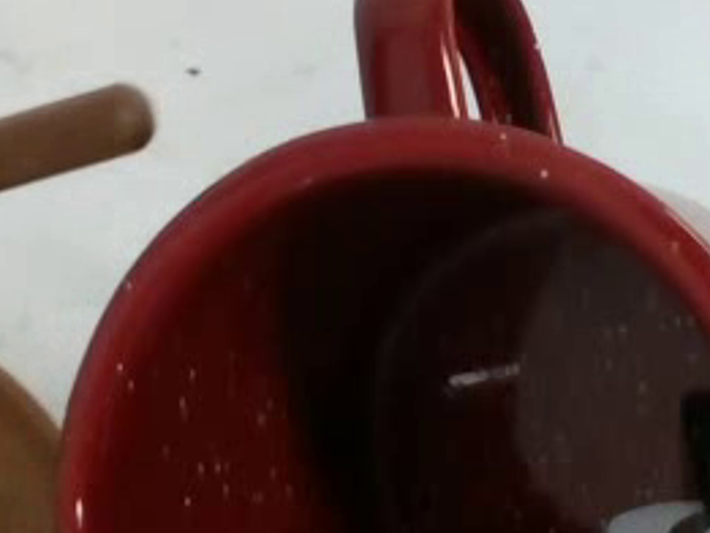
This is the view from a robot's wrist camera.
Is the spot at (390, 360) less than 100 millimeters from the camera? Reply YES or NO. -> NO
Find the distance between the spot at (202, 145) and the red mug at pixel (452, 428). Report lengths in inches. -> Approx. 8 inches
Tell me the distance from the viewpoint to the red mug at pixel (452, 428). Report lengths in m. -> Approx. 0.26 meters
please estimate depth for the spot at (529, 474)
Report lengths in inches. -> Approx. 10 inches
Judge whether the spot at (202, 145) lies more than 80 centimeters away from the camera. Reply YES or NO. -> NO
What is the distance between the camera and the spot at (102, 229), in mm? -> Approx. 413 millimeters
